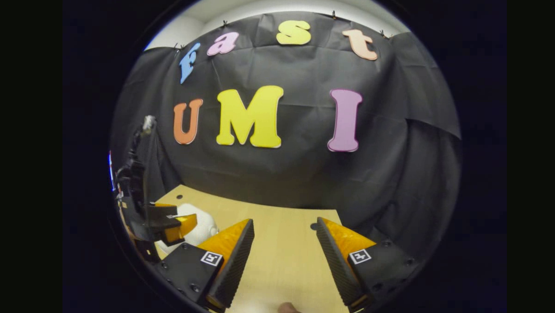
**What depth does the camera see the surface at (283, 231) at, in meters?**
~0.595 m

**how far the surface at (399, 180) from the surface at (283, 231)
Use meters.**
~0.738 m

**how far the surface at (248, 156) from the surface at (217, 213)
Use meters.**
~0.373 m

